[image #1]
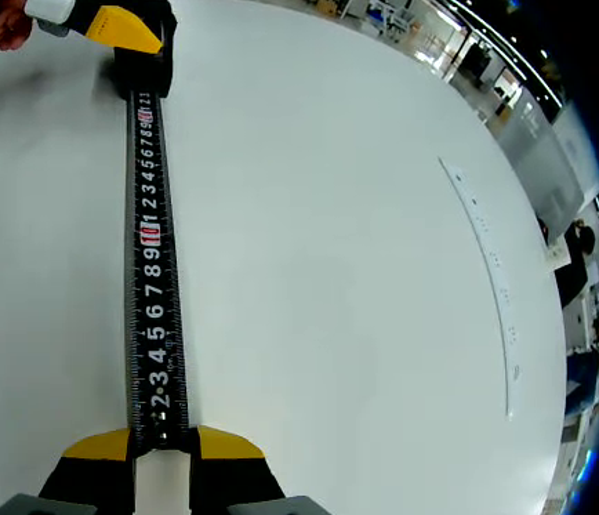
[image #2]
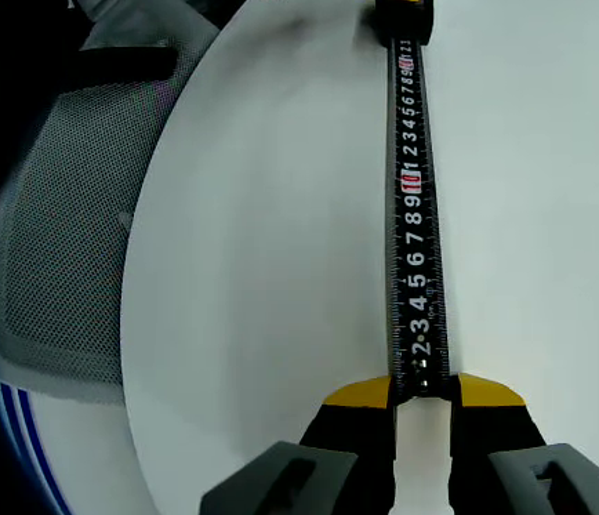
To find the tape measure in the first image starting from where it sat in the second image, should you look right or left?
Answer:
left
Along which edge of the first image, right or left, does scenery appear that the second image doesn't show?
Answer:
right
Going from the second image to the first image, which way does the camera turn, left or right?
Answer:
right
